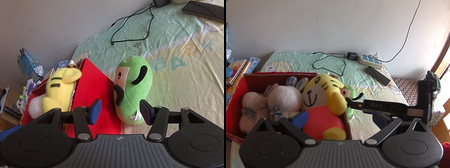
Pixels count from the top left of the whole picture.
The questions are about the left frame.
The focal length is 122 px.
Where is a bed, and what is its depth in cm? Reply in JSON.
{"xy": [209, 80], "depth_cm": 18.4}
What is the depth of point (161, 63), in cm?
27.6
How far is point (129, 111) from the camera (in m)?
0.19
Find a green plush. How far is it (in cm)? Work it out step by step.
Location: (133, 86)
Endpoints: (127, 124), (136, 55)
Size in the image = √((136 − 127)² + (124 − 55)²) = 70 px
Physical size ≈ 12.7 cm
Depth = focal length × physical size ÷ size in the image = 122 × 12.7 ÷ 70 = 22.1 cm
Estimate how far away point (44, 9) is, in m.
0.50
